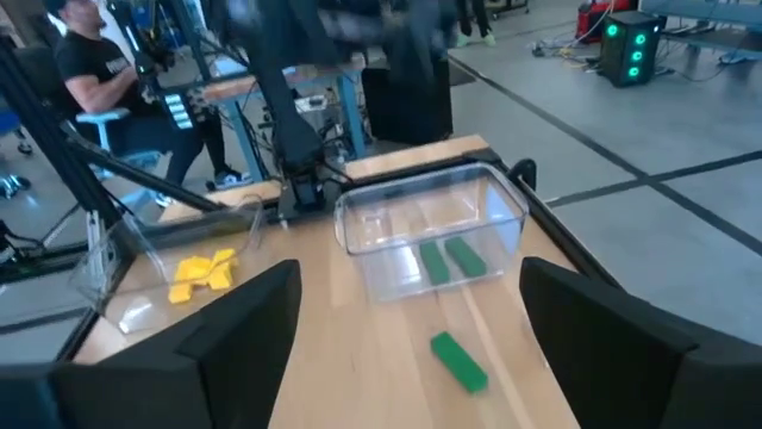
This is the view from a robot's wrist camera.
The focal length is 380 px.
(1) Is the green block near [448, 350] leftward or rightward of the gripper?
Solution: right
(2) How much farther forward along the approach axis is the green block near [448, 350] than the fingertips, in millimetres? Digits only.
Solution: 256
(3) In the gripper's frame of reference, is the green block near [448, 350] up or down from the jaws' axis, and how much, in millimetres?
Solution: 248 down
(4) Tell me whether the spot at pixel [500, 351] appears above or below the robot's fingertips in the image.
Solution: below
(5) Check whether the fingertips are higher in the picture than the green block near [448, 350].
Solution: yes
